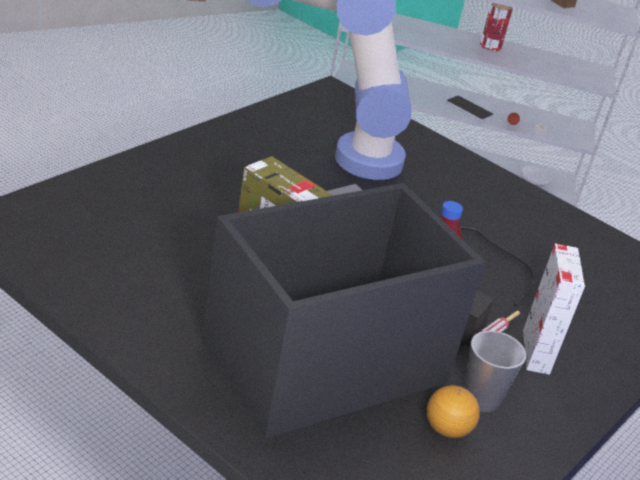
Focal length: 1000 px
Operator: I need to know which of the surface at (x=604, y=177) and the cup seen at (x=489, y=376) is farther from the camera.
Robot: The surface at (x=604, y=177).
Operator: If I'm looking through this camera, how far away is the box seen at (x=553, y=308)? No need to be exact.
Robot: 1.4m.
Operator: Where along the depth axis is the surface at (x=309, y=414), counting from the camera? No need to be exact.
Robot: 1.3m.
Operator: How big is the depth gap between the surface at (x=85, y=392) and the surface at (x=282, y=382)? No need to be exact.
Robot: 0.9m.
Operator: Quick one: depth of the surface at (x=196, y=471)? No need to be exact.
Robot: 2.1m.
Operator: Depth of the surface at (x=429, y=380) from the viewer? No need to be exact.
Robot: 1.4m.
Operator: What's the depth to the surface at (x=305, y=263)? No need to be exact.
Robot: 1.4m.
